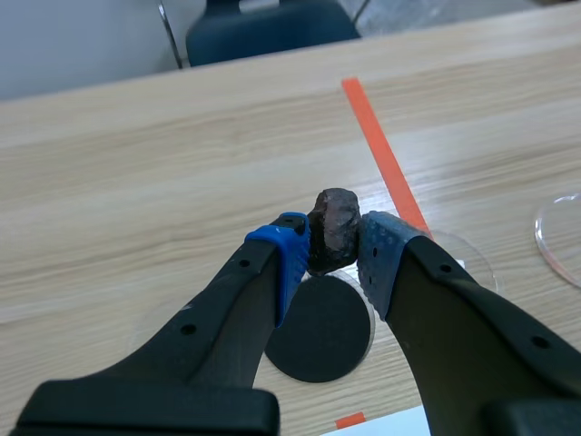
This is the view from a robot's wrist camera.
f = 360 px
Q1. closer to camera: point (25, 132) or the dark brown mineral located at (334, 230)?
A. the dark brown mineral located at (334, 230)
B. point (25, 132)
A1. A

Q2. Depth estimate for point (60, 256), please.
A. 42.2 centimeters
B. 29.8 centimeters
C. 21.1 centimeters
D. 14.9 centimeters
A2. B

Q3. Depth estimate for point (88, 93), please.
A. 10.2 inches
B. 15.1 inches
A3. B

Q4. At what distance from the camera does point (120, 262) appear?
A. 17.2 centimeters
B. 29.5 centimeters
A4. B

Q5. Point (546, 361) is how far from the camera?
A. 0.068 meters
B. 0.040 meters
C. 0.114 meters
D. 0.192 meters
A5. A

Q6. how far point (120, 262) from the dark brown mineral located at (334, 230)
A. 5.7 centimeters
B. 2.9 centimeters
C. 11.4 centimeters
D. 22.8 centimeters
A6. D

